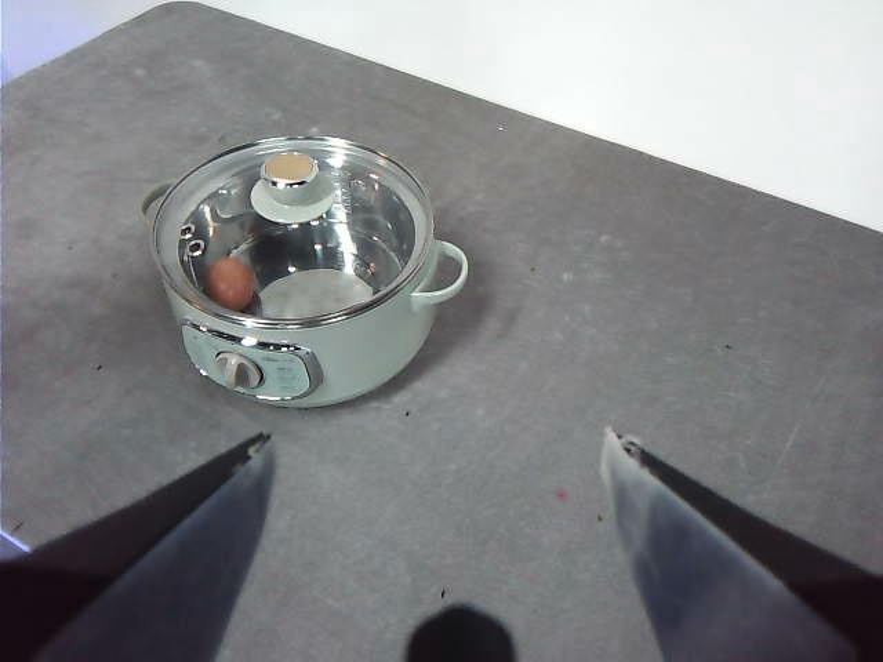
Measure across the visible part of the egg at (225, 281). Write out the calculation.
True size ≈ 4.8 cm
Edges: (206, 278), (255, 288)
Apparent size = √((255 - 206)² + (288 - 278)²) = 50 px
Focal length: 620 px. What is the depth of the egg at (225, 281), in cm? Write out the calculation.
Distance = focal length × true size / apparent size = 620 × 4.8 / 50 = 59.5 cm
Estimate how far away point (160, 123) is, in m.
0.817
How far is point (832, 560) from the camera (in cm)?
8.5
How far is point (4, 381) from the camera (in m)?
0.575
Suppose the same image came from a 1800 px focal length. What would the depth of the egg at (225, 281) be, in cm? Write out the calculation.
Distance = focal length × true size / apparent size = 1800 × 4.8 / 50 = 172.8 cm
